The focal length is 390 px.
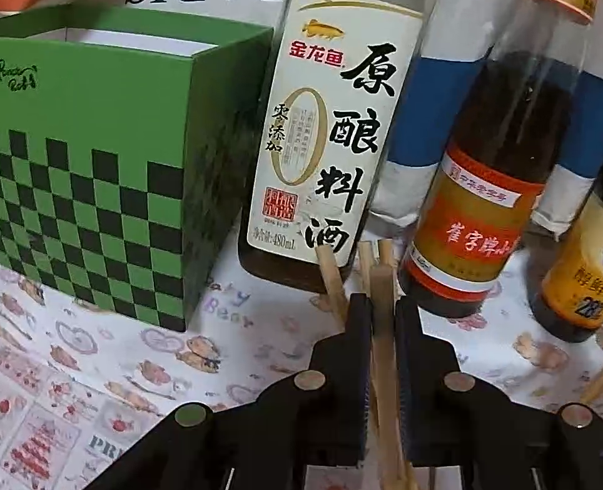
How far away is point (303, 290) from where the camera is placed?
22.6cm

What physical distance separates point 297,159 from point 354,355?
0.365 feet

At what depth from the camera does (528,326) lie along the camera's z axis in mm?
230

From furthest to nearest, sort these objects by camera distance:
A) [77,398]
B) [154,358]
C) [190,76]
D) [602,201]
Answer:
[77,398] > [154,358] > [602,201] > [190,76]

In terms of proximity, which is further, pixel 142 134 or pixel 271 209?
pixel 271 209

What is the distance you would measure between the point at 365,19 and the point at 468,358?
19.4 centimetres

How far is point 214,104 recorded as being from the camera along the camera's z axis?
0.14 m

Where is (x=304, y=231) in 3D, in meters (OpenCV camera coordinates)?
(0.002, -0.007, 0.204)

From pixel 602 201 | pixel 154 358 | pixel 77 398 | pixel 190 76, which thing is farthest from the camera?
pixel 77 398

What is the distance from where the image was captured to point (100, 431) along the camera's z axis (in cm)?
25.3

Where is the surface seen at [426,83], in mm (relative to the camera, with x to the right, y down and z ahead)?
(64, -85, 182)

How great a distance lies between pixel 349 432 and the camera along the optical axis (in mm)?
75

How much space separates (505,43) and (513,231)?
0.10 m

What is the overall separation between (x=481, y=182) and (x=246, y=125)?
0.13 metres

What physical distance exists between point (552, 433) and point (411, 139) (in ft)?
0.57

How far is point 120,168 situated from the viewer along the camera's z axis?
0.439 feet

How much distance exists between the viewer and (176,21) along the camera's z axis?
218 millimetres

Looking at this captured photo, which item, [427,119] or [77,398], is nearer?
[427,119]

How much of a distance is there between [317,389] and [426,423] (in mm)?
25

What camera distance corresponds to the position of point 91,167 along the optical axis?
0.444 feet

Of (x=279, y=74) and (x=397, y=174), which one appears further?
(x=397, y=174)

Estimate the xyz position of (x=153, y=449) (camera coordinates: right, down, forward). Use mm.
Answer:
(-32, 42, 67)

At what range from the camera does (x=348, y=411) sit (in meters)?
0.08
